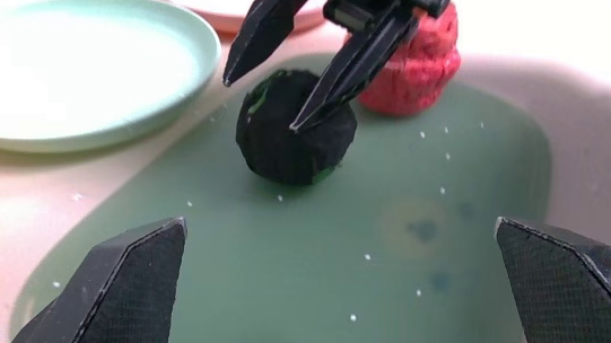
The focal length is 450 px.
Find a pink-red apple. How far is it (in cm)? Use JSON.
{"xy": [411, 75], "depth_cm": 26.2}
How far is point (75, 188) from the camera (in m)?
0.241
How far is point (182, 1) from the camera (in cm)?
39.8
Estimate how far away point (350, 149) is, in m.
0.271
